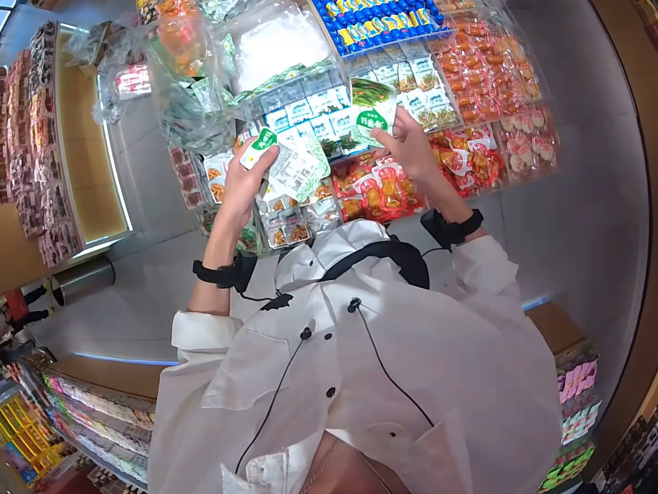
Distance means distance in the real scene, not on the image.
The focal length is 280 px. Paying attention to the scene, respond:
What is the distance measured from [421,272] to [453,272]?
0.099m

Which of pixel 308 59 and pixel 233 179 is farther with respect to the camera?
pixel 308 59

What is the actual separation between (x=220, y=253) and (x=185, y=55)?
2.322 feet

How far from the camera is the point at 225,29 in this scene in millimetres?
515

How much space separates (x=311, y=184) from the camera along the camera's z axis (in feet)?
1.428

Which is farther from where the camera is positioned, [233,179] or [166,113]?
[166,113]

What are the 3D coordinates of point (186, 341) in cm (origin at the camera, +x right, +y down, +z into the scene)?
(-20.8, 14.5, 36.8)

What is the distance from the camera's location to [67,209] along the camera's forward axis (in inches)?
47.35

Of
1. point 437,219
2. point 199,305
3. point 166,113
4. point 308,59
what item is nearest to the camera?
point 199,305

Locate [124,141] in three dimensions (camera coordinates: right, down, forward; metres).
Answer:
(-1.566, -0.817, 1.657)

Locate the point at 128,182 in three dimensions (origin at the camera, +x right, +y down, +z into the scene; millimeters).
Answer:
(-1526, -494, 1732)

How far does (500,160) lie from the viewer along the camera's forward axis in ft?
2.447

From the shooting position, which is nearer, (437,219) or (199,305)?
(199,305)

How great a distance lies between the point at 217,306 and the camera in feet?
1.304

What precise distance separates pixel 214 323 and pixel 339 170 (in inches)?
23.78

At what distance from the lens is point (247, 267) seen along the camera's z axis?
45.4 cm

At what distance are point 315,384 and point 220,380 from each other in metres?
0.125

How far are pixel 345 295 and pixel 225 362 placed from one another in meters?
0.192

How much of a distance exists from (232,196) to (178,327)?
215 mm

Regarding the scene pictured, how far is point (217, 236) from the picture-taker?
1.284 ft

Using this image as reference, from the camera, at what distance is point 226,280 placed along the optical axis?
417 millimetres

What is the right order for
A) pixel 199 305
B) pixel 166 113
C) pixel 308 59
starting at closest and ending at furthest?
pixel 199 305, pixel 308 59, pixel 166 113

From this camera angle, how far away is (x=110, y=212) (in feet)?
5.634
